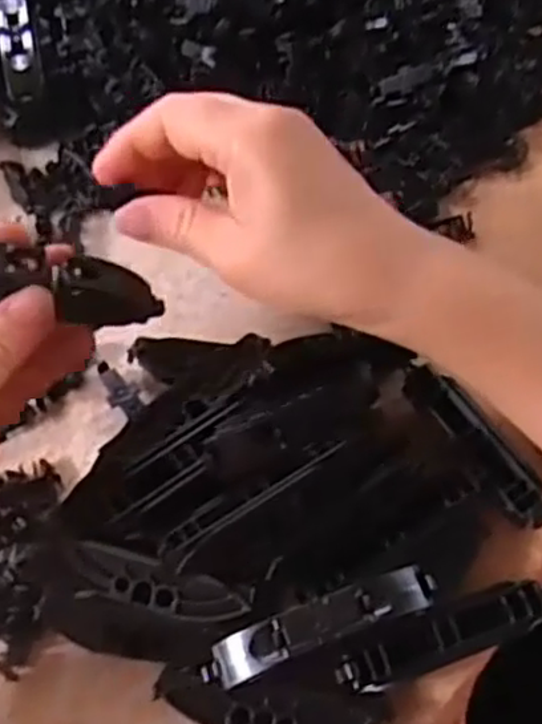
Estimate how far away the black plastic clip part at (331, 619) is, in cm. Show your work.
Opposite edges: (200, 675), (431, 578)
Actual size ~ 8.6 cm
Size in pixels = sqrt((431 - 200)**2 + (675 - 578)**2) = 251 px
Focal length ~ 810 px
Depth = focal length * actual size / size in pixels = 810 * 8.6 / 251 = 27.8 cm
